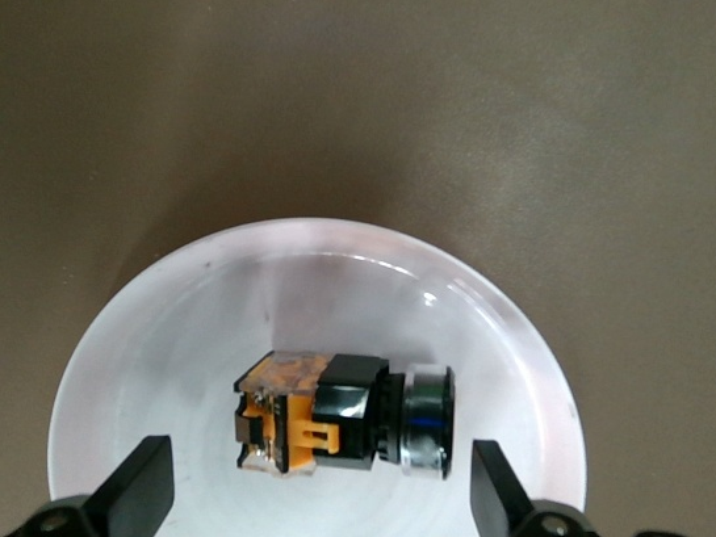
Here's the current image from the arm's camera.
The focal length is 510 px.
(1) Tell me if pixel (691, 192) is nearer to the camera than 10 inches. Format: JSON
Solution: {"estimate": true}
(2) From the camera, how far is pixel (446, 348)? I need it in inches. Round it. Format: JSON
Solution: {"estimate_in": 7}
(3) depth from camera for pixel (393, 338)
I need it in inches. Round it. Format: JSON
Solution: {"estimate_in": 7}
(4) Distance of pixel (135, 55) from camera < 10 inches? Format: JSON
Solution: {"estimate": true}
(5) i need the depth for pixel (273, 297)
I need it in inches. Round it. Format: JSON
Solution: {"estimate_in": 7}
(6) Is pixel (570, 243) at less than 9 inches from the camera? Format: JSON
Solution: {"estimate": true}
